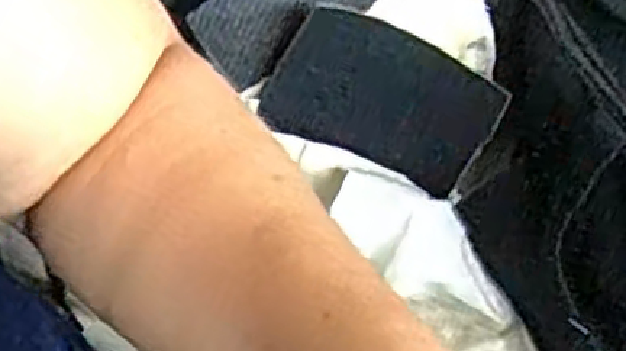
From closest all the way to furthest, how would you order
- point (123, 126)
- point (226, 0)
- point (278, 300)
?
point (278, 300)
point (123, 126)
point (226, 0)

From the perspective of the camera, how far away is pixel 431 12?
487mm

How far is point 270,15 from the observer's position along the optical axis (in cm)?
44.9

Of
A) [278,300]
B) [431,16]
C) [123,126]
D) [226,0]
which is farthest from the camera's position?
[431,16]

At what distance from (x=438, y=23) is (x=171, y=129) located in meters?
0.233

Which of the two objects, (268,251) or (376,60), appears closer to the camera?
(268,251)

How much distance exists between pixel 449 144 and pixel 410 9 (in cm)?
7.5

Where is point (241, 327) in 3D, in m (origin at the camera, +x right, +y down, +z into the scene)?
(-0.019, 0.041, 0.253)

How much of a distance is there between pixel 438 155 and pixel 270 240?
8.97 inches

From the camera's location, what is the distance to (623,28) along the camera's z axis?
20.20 inches

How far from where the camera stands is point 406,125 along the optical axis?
0.466m

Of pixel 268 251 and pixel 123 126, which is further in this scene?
pixel 123 126

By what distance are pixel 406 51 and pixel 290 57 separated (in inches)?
2.25

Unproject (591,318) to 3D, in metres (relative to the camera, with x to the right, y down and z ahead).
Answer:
(0.137, 0.070, 0.459)

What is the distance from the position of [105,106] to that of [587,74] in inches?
10.29

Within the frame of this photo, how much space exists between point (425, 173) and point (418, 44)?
0.067 m

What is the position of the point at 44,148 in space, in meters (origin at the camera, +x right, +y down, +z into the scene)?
(-0.079, -0.008, 0.276)

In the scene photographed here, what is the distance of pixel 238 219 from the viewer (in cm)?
26.5

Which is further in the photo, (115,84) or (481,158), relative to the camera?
(481,158)

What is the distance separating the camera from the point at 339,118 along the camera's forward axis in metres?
0.472

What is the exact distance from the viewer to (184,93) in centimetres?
30.7

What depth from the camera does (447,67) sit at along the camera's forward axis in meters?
0.452

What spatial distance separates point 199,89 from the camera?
31.3cm
